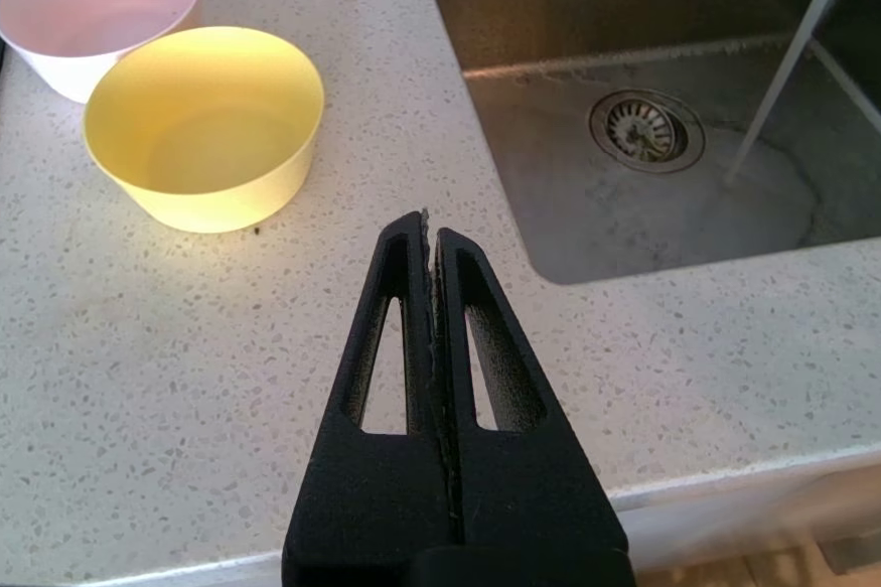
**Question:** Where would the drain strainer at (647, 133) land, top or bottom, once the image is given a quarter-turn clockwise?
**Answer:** bottom

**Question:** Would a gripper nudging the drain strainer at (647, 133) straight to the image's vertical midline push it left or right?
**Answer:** left

